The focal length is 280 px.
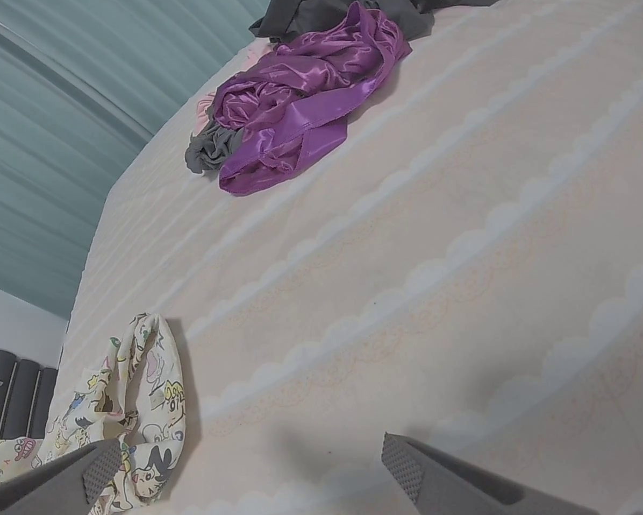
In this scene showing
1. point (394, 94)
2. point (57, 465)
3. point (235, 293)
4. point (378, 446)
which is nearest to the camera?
point (57, 465)

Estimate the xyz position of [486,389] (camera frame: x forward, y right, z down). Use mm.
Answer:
(110, 76, 53)

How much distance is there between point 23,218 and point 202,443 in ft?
6.571

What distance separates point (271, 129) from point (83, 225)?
1.793 m

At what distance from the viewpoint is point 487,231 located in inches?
6.09

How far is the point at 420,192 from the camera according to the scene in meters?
0.193

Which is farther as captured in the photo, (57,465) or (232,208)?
(232,208)

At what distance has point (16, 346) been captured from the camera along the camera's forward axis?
3.504 feet

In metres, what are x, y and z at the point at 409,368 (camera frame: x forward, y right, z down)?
(0.132, 0.046, 0.053)

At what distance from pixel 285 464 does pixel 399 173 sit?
207 millimetres

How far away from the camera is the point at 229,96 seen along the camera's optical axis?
335 millimetres

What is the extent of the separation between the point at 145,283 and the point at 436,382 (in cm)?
35.6

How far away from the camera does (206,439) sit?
154mm

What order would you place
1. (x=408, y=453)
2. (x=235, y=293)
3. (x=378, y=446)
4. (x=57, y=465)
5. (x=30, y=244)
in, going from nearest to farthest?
(x=57, y=465)
(x=408, y=453)
(x=378, y=446)
(x=235, y=293)
(x=30, y=244)

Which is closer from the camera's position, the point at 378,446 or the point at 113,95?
the point at 378,446

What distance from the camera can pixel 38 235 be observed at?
3.943ft

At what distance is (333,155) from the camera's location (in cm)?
26.4

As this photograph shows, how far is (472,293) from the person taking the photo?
5.51 inches

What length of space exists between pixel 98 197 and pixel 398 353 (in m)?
1.866

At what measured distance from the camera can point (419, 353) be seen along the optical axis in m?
0.135

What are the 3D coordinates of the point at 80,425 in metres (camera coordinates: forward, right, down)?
(0.162, -0.217, 0.152)

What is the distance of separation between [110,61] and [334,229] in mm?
1569

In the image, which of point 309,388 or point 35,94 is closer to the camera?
point 309,388
